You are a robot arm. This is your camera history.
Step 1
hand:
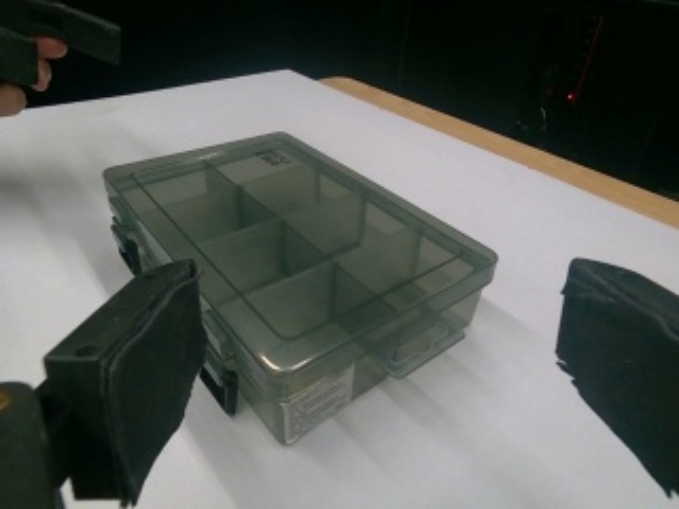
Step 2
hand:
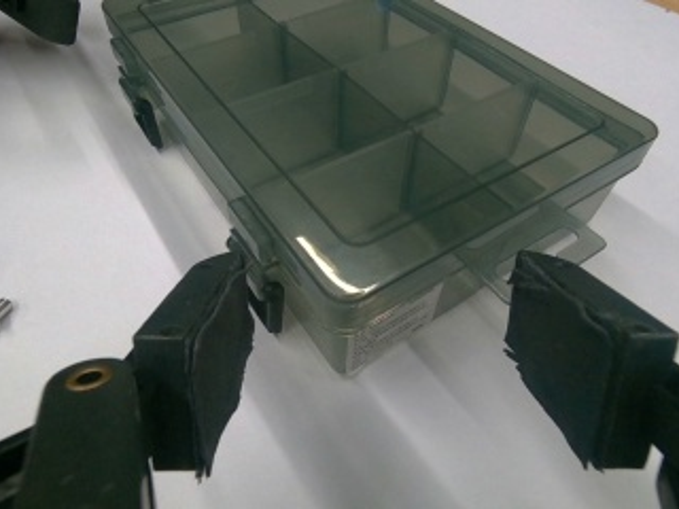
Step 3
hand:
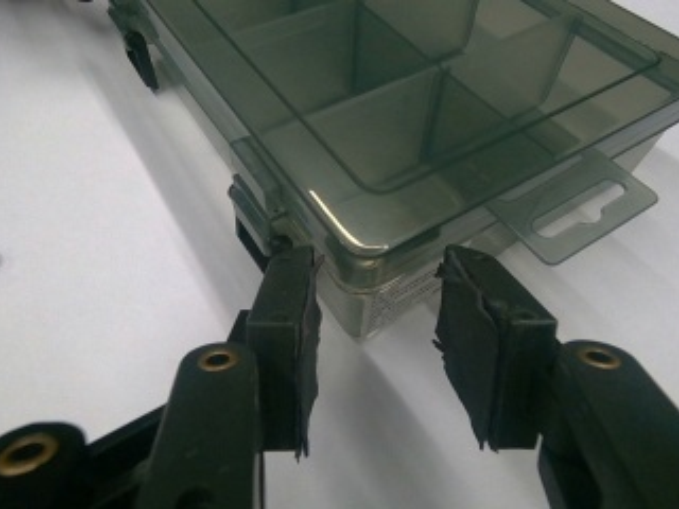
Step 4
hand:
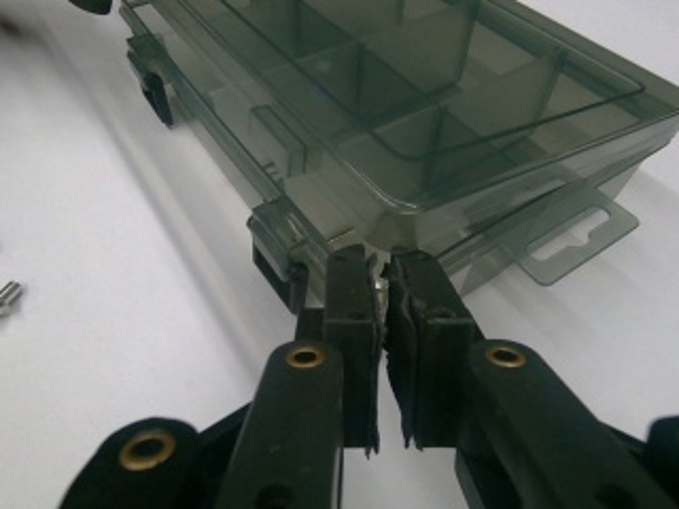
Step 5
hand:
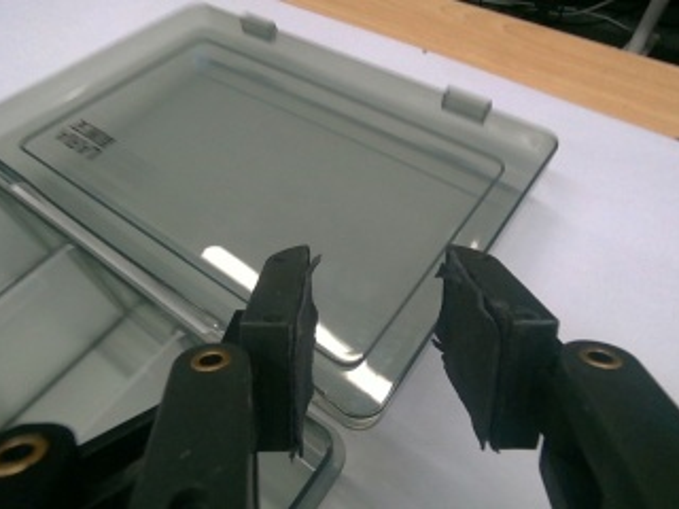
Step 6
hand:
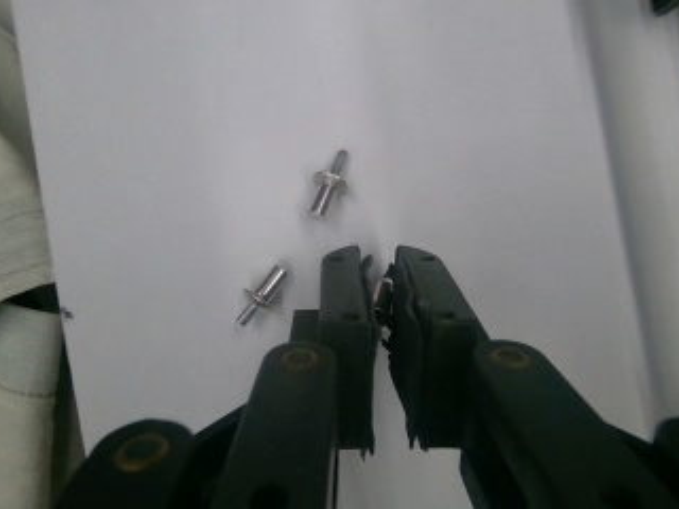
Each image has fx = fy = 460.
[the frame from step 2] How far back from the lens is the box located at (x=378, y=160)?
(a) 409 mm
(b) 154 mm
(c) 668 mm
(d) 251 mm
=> b
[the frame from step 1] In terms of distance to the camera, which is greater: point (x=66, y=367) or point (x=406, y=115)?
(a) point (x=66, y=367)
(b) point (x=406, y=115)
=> b
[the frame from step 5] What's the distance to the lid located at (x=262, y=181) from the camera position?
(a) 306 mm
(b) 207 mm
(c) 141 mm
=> b
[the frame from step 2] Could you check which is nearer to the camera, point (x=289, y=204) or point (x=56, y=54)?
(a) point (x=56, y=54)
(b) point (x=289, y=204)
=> b
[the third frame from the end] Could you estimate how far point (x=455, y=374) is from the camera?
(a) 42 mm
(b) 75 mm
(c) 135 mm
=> b
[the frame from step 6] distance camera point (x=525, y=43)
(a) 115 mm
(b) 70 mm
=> a
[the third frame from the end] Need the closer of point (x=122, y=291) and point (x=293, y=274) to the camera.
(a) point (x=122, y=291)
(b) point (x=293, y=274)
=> b
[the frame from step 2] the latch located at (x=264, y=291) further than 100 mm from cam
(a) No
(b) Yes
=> b
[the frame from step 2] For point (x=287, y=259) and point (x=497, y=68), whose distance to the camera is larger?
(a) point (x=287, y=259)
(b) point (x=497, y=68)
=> b
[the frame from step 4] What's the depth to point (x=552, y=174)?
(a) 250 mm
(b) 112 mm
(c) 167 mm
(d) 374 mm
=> b
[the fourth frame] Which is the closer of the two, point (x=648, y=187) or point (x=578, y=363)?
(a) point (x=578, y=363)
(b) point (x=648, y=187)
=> a
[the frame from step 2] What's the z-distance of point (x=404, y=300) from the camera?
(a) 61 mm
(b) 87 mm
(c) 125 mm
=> c
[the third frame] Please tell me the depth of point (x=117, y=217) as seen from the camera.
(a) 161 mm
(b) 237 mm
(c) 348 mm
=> a
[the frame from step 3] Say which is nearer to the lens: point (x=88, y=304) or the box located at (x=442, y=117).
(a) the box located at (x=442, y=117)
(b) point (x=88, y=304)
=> a
